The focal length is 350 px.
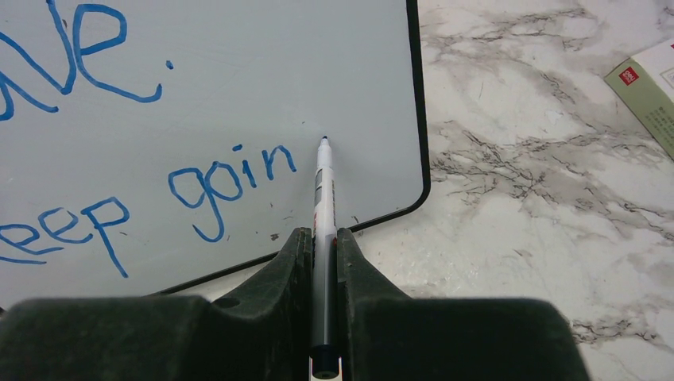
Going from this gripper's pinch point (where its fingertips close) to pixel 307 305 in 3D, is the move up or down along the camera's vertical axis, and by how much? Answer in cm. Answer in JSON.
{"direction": "down", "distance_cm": 1.8}

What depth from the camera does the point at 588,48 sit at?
1.106 feet

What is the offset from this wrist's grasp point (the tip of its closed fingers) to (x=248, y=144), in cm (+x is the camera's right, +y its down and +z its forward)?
(-4.6, -4.6, 4.8)

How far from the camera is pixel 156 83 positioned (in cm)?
16.8

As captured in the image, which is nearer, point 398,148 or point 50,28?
point 50,28

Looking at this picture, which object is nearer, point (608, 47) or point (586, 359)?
point (586, 359)

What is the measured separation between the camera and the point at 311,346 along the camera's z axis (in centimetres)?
9.7

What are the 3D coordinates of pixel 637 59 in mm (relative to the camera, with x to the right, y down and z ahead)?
(255, -113, 293)

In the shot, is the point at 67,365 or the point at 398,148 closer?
the point at 67,365

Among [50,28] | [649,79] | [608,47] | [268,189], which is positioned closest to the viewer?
[50,28]

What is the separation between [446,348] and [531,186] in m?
0.305

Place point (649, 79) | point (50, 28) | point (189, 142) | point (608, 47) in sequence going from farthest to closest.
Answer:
point (608, 47)
point (649, 79)
point (189, 142)
point (50, 28)

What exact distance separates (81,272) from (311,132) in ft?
0.566

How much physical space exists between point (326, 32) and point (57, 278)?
0.729ft

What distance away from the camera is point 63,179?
183 mm

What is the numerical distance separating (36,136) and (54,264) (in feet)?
0.289

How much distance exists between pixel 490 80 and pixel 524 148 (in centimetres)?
7.4

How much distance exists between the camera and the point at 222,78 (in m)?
0.174

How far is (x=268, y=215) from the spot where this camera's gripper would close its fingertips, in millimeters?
91

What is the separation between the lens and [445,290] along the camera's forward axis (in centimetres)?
26.7

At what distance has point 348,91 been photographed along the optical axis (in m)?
0.194

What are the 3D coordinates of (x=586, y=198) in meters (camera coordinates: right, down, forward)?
(0.208, 0.005, 0.289)

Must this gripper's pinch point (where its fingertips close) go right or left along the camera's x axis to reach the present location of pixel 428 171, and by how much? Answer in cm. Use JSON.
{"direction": "right", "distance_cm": 6.6}

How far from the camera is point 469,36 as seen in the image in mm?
343

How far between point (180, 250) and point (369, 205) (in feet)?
0.430

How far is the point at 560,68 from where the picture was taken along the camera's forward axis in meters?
0.330

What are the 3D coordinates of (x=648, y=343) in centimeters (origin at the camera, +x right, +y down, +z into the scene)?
(22.9, 11.1, 25.3)
